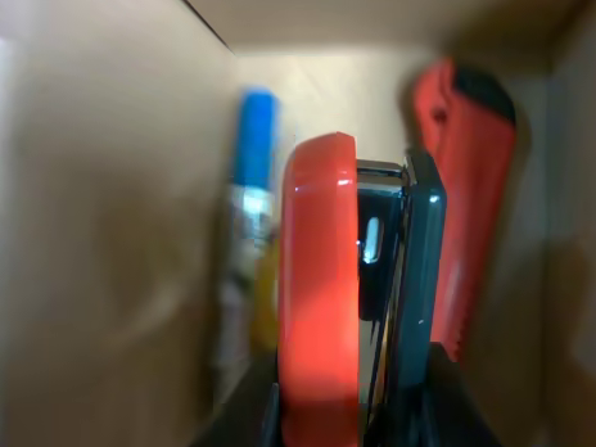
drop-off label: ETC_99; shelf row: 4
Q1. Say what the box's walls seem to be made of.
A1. They seem to be made of brown cardboard.

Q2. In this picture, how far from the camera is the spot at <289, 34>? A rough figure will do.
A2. 16 cm

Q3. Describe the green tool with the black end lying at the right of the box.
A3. The tool with the black end is red, not green, and it has a long, slim body.

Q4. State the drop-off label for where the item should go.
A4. ETC_99

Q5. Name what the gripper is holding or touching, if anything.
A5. a red and black object

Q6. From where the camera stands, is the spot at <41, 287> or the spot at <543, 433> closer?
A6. the spot at <41, 287>

